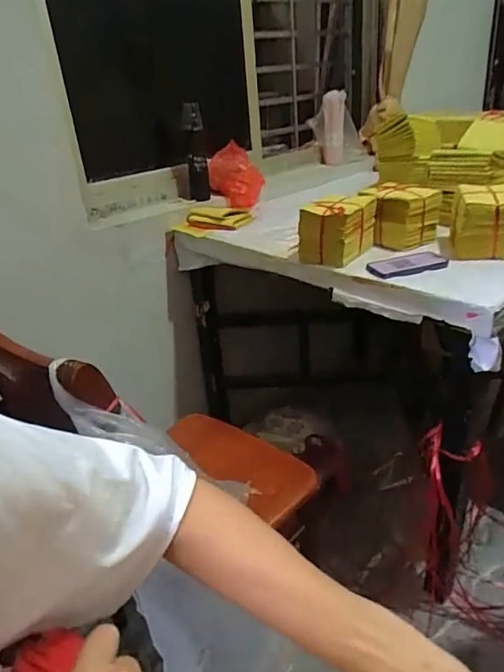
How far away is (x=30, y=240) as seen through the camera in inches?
71.24

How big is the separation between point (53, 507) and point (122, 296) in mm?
1573

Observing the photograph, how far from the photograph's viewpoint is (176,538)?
372 millimetres

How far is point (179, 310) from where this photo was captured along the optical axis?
1.730 m

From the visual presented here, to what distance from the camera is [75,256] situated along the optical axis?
178.2 centimetres

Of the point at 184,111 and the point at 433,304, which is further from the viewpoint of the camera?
the point at 184,111

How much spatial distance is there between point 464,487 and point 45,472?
124.7 cm

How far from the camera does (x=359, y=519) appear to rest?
1.635 metres

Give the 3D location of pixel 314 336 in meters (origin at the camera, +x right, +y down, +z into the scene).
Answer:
(0.195, 0.001, 1.536)

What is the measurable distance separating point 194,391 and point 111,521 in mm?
1582

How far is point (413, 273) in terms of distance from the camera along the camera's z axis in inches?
39.92

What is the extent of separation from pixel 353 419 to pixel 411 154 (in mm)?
829

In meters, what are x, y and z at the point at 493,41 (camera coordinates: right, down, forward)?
(0.996, -1.213, 2.035)

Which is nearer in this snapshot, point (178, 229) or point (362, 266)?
point (362, 266)

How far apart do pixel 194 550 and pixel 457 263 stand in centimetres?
88.4

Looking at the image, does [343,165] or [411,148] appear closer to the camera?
[411,148]

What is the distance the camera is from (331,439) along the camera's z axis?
1.665m

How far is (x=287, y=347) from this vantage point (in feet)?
5.229

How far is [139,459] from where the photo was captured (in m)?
0.376

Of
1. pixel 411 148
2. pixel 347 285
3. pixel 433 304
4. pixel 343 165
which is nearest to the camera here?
pixel 433 304

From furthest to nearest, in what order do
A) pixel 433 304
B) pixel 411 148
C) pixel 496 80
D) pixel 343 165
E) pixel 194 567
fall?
pixel 496 80
pixel 343 165
pixel 411 148
pixel 433 304
pixel 194 567

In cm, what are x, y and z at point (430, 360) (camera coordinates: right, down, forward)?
(52.4, 7.2, 145.1)

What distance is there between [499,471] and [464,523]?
0.256 m
